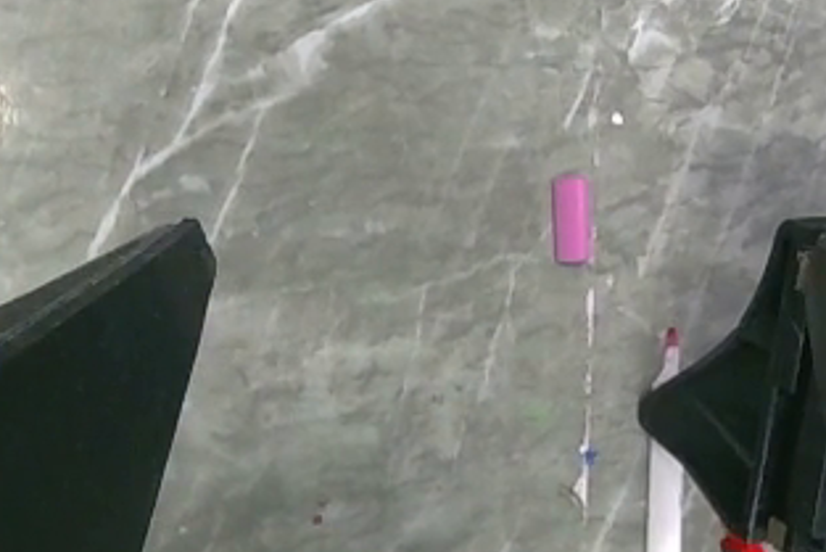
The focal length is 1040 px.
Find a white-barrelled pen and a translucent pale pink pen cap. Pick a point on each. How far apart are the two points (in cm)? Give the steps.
White-barrelled pen: pixel (666, 476), depth ≈ 38.7 cm
Translucent pale pink pen cap: pixel (571, 194), depth ≈ 37.6 cm
Difference in the image plane ≈ 11.2 cm
Depth difference = 38.7 − 37.6 = 1.1 cm
Distance = √(difference in the image plane² + depth difference²) = √(11.2² + 1.1²) = 11.3 cm
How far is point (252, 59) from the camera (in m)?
0.330
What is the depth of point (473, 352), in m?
0.356
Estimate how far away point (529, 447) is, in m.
0.362
